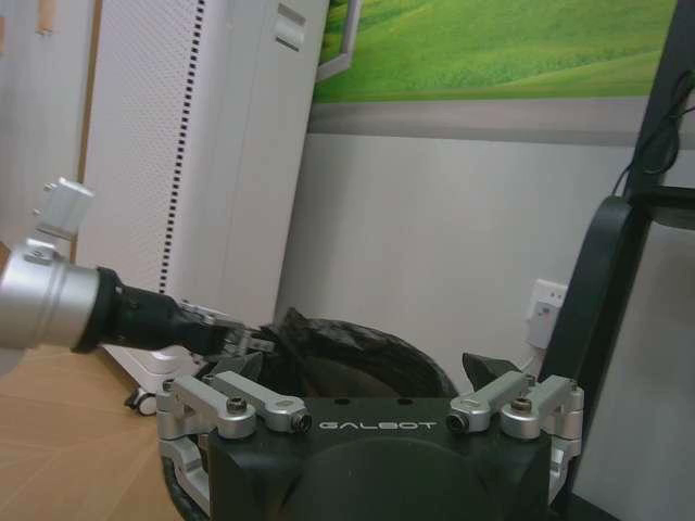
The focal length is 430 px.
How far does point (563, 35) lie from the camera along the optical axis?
0.789 m

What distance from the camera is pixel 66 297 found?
0.981 ft

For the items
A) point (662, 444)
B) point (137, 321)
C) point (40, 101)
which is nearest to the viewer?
point (137, 321)

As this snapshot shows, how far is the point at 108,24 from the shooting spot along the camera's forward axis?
41.25 inches

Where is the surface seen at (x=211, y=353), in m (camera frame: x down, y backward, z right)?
(0.079, -0.373, -0.114)

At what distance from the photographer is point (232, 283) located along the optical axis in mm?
927

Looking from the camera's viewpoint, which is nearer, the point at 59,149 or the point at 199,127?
the point at 199,127

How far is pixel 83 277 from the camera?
0.313m

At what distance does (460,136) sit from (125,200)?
0.757 meters

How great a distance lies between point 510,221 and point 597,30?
36.7cm

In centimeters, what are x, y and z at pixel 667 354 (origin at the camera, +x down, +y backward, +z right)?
(14.6, -67.8, 52.6)

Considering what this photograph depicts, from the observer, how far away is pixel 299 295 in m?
1.278

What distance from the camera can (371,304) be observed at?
3.573 feet

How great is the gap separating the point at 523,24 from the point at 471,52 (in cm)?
11.2

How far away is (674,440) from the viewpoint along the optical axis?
2.198 feet

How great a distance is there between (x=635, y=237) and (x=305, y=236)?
0.840 metres

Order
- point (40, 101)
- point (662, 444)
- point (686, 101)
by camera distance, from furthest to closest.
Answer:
point (40, 101) > point (662, 444) > point (686, 101)

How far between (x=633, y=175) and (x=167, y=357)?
87.2 cm

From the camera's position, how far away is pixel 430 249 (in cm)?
97.6

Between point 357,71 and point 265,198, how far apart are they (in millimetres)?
468

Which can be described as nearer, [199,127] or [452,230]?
[199,127]

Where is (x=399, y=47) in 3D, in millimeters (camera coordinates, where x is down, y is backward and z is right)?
(-535, -1042, 143)

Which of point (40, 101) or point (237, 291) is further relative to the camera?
point (40, 101)
